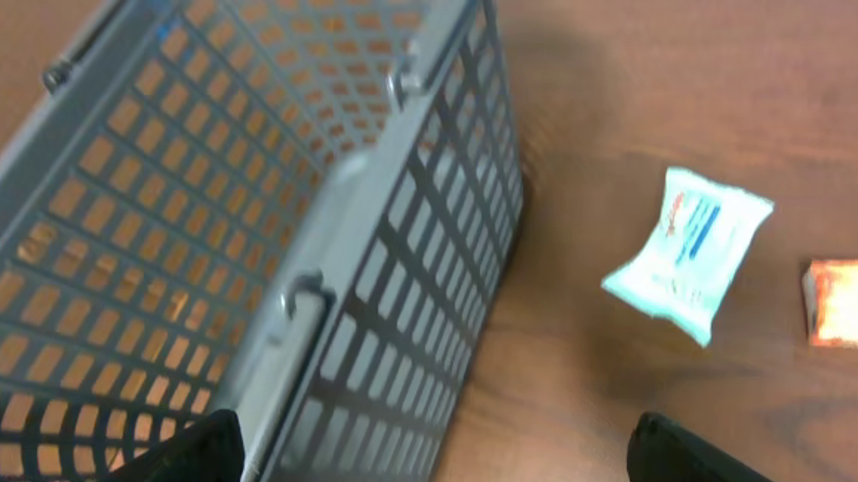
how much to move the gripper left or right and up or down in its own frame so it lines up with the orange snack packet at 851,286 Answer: 0.288 m to the right and 0.084 m down
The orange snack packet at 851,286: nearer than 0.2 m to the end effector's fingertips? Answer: No
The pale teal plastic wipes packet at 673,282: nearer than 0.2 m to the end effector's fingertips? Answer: No
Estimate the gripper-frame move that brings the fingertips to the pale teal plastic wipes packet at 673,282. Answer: 0.187 m to the right, 0.102 m down and 0.258 m forward
